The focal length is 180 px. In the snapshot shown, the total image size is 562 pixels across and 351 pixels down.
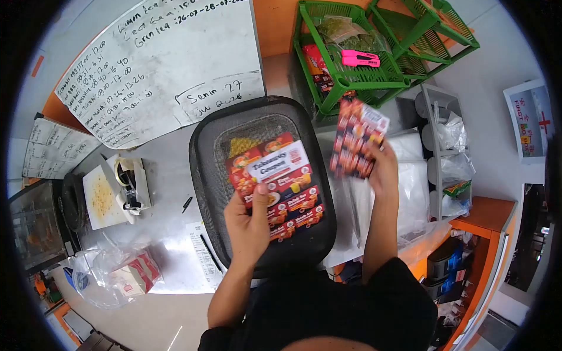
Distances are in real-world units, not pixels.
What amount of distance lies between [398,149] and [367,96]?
0.634 ft

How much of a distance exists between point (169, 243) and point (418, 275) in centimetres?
95.7

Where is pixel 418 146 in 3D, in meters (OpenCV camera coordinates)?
(0.486, -0.105, 0.499)

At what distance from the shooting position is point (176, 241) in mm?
478

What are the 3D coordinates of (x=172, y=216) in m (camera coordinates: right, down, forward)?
(-0.337, 0.125, 0.480)

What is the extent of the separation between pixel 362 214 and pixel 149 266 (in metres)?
0.737

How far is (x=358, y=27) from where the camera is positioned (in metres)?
0.308

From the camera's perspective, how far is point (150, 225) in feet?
1.536

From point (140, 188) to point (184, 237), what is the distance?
209mm

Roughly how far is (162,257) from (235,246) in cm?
44.8

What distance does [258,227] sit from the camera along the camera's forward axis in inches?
9.22

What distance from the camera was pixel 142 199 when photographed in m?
0.431

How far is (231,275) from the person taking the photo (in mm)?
249

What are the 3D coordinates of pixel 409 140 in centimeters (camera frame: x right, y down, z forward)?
(43.9, -12.0, 49.6)

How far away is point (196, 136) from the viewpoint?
48.1cm

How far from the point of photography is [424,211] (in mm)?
465

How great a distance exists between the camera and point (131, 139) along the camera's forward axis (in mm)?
433

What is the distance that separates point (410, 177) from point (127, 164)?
87.0 centimetres
